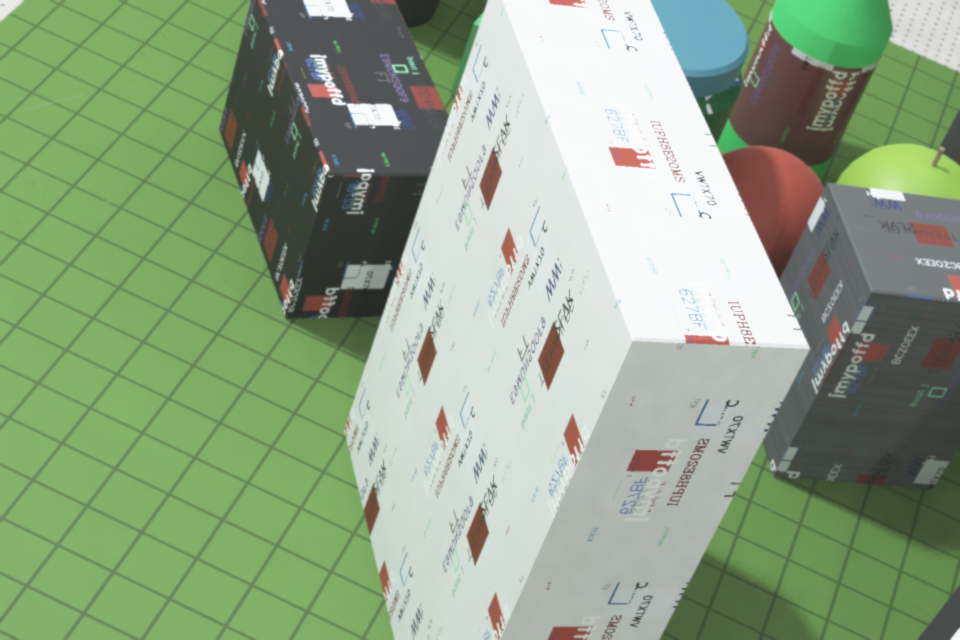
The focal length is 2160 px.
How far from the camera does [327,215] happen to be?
85.6 cm

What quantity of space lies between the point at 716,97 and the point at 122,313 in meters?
0.260

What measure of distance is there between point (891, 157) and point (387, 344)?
0.303 meters

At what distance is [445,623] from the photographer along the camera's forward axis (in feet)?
2.396

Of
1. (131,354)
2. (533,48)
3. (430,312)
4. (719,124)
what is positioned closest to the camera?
(533,48)

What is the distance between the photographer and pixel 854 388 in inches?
34.32

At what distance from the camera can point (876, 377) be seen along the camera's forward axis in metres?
0.869

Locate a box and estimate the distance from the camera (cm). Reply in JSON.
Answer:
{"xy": [873, 341], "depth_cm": 85.4}

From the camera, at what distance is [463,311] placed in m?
0.728

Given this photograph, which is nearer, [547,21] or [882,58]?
[547,21]

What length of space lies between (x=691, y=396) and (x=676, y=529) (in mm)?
60

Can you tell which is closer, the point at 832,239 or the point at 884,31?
the point at 832,239

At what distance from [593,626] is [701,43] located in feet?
0.988

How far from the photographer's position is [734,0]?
3.870ft

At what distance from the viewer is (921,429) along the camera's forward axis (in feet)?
2.938

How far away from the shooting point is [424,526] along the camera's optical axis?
2.479ft

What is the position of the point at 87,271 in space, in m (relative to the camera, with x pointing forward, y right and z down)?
(0.880, -0.160, -0.020)

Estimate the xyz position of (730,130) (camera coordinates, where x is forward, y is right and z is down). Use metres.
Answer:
(1.061, 0.123, -0.093)
